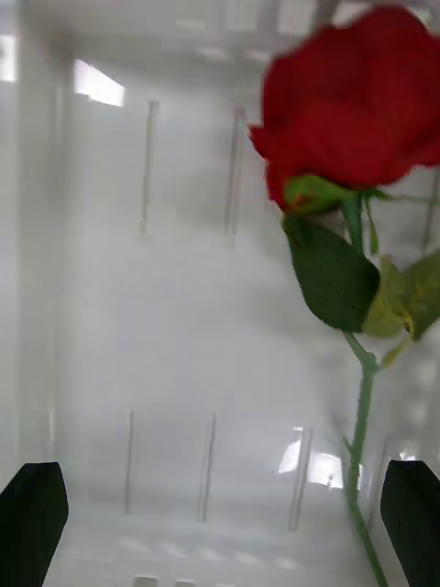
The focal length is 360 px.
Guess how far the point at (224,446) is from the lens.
Depth: 22.2 centimetres.
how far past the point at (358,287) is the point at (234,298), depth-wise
Depth difference is 3.7 centimetres.
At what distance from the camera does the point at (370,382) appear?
Its depth is about 20.7 centimetres.
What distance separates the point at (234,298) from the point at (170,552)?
17.3 centimetres or so.
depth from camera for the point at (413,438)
Around 21.4 centimetres.
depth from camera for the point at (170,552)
Around 23.3 centimetres.
